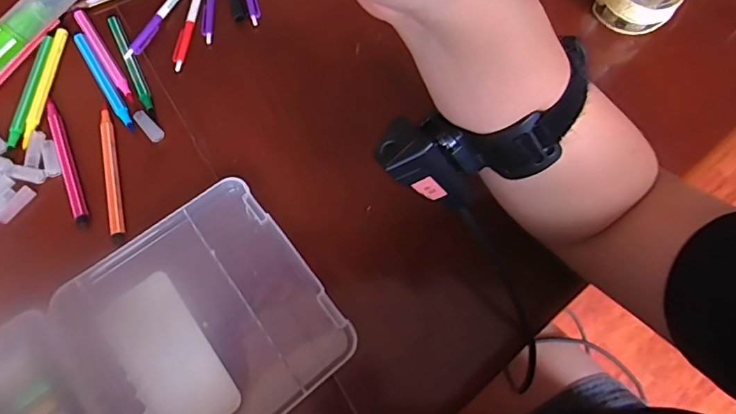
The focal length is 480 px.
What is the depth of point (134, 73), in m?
0.429
